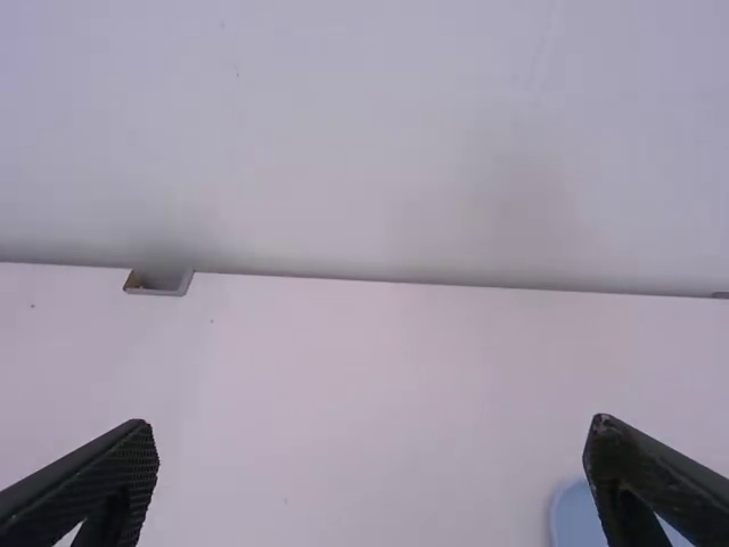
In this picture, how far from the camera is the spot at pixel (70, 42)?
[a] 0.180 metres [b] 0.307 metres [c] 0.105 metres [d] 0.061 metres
[b] 0.307 metres

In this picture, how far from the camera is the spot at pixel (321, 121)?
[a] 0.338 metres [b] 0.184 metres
[a] 0.338 metres

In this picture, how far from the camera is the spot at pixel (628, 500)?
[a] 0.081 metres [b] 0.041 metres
[a] 0.081 metres

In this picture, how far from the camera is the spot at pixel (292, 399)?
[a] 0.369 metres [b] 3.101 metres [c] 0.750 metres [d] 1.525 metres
[a] 0.369 metres

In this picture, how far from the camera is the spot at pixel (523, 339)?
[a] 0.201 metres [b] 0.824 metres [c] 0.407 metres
[c] 0.407 metres

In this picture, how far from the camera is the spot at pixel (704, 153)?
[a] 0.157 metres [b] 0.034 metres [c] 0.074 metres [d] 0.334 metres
[d] 0.334 metres

